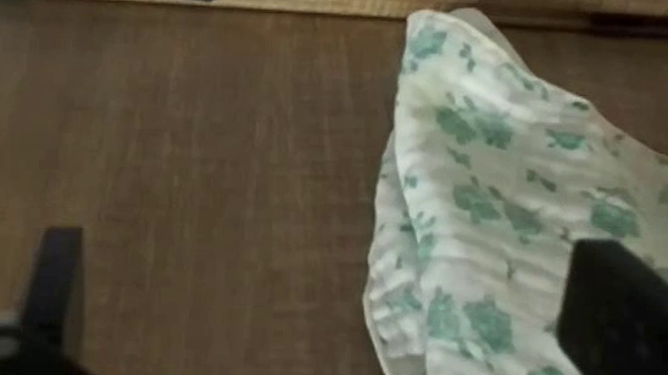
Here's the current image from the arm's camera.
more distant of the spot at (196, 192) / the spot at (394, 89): the spot at (394, 89)
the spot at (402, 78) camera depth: 29.9 centimetres
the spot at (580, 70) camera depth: 37.8 centimetres
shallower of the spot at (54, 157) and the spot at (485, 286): the spot at (485, 286)
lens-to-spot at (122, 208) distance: 29.0 centimetres
